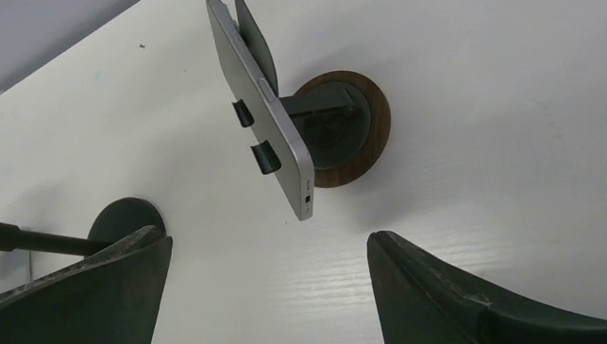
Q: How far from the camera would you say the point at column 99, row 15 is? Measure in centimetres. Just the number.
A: 54.3
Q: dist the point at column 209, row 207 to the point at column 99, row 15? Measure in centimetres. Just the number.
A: 35.8
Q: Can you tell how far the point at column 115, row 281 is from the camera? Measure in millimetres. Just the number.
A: 94
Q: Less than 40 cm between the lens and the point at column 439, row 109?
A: Yes.
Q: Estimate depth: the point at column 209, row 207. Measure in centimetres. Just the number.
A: 36.8
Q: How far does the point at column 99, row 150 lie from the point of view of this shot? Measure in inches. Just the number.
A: 18.6
